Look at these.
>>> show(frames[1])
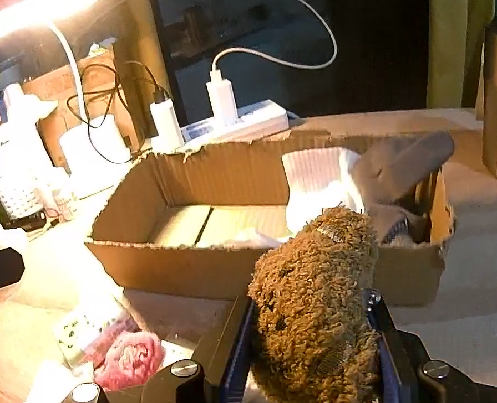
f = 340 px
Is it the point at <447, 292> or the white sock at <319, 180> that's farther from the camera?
Probably the white sock at <319, 180>.
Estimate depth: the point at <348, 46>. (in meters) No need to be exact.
Its depth is about 0.83 m.
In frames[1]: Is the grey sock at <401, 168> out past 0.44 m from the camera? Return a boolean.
false
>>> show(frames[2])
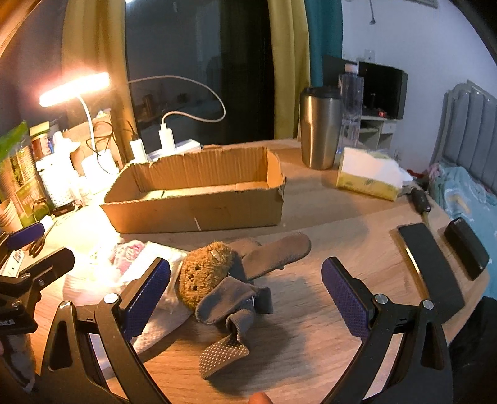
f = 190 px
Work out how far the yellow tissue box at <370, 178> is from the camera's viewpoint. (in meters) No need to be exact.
0.26 m or so.
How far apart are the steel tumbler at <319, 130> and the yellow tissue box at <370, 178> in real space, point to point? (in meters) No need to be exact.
0.13 m
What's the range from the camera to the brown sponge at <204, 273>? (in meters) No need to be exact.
0.16 m, roughly.
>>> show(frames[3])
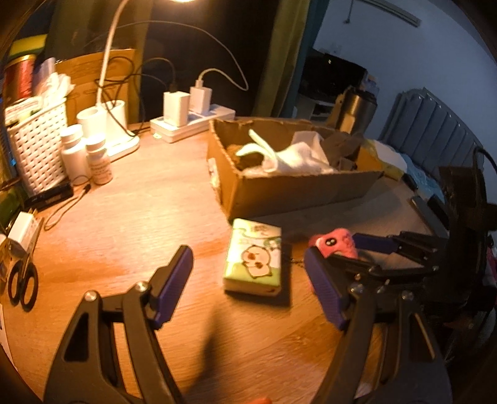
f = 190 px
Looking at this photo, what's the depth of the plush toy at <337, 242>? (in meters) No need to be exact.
0.16 m.
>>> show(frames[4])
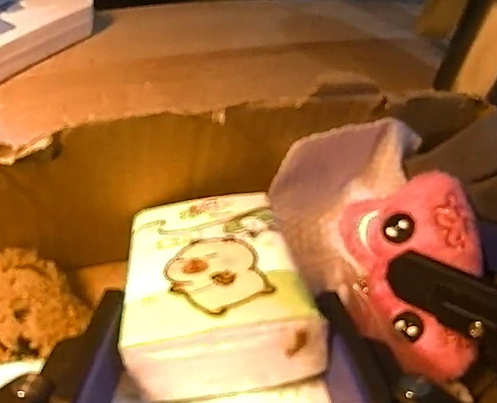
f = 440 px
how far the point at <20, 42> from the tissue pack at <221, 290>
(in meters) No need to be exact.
It comes to 0.20 m.
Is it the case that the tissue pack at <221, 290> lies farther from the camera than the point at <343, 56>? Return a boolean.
false
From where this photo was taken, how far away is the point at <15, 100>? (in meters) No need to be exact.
The point at <15, 100> sits about 0.21 m away.
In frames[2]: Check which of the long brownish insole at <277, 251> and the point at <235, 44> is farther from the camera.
Looks like the point at <235, 44>.
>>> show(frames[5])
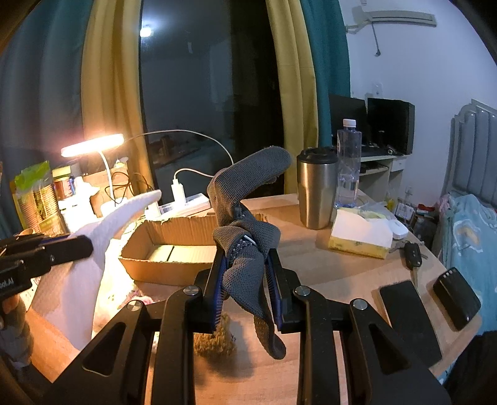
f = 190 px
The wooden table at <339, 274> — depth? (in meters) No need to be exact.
The depth is 0.28 m.
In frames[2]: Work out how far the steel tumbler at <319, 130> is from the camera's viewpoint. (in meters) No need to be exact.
Close to 0.32 m.
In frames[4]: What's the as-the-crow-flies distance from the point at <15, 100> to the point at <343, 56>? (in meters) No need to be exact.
They're about 0.24 m apart.
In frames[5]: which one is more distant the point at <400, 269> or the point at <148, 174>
That's the point at <148, 174>.
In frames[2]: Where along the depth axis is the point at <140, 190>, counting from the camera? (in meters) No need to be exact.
Estimated at 0.34 m.
